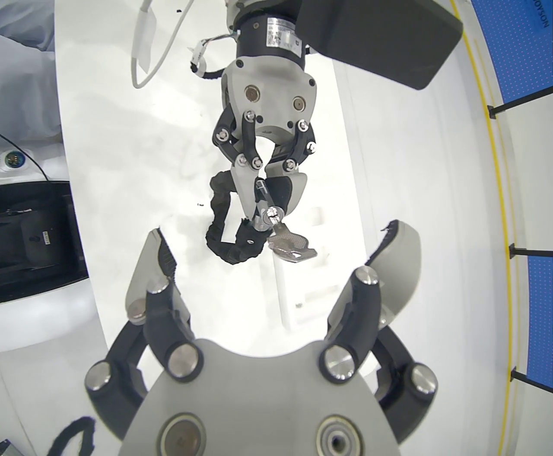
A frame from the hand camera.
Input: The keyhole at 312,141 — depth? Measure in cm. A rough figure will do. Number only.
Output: Not in this picture
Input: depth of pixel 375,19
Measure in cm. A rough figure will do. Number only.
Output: 7
